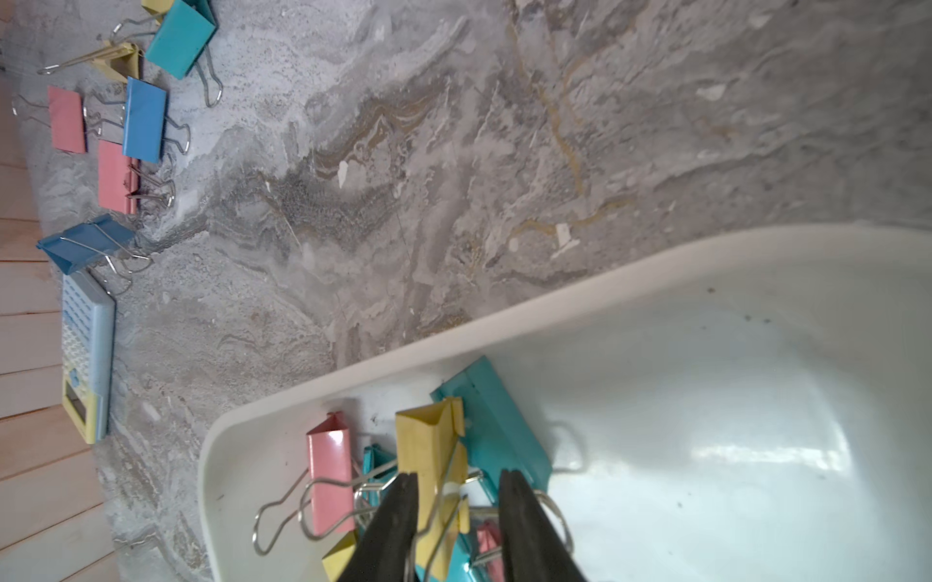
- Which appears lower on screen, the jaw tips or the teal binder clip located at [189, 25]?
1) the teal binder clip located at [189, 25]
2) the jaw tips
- 2) the jaw tips
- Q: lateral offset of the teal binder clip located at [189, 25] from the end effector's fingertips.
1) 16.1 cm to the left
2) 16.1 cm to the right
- 1) 16.1 cm to the left
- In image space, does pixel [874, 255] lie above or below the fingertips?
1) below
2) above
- 2) above
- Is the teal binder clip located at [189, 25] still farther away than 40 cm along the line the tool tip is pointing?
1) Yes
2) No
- 2) No
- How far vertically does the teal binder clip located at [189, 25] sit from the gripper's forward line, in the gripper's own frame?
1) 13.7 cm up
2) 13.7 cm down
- 1) 13.7 cm up
